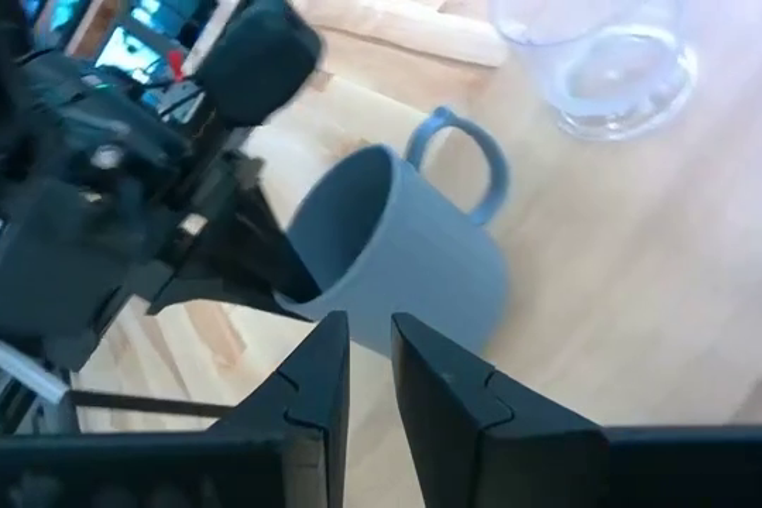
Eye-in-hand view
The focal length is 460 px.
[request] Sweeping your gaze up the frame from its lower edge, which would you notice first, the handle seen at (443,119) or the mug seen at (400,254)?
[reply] the mug
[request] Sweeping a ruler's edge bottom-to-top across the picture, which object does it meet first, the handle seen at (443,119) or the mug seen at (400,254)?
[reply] the mug
